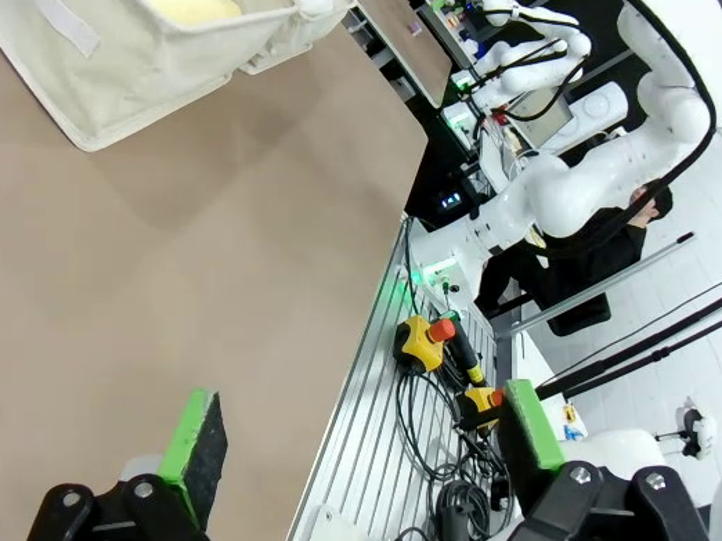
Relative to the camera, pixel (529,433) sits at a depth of 0.113 m.
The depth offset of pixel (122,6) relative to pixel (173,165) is -0.154 m.
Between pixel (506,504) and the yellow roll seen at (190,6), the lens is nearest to the yellow roll seen at (190,6).
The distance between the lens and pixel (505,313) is 3.028 m.
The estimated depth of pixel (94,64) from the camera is 0.315 m.
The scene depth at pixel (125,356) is 0.317 m.
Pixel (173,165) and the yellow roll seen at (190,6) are 0.164 m apart.
